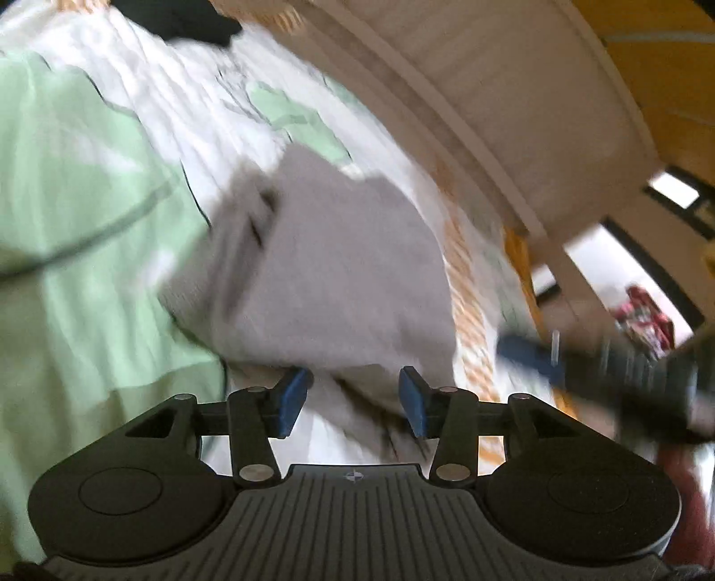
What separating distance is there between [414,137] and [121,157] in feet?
3.576

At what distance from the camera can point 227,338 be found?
0.135 metres

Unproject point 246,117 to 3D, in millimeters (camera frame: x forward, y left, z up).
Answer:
(340, 127, 218)

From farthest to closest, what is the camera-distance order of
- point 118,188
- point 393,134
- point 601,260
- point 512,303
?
point 601,260 > point 393,134 > point 512,303 > point 118,188

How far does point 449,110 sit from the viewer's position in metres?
1.078

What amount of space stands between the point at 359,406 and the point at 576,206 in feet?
4.950

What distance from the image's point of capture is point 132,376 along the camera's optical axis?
111 millimetres

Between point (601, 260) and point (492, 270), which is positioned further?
point (601, 260)

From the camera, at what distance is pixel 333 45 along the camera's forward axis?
962mm

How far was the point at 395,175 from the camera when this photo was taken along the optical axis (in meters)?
0.680

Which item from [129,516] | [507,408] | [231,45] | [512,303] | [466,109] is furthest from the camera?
[466,109]

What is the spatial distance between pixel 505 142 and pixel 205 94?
1.208 meters

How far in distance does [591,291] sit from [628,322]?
523 millimetres

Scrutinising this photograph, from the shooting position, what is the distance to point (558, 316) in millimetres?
1026

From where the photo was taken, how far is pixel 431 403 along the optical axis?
3.86 inches

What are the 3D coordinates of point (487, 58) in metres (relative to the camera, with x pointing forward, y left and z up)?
(0.945, -0.514, 0.921)

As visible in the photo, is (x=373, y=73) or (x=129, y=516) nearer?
(x=129, y=516)

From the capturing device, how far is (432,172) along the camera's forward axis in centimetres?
101.1

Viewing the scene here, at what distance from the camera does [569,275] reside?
1.089 metres

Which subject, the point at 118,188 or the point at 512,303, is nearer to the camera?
the point at 118,188

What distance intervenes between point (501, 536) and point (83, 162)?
210 millimetres

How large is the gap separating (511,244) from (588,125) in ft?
2.187

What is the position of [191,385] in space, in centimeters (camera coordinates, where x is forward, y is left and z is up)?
(13.1, 7.1, -3.8)
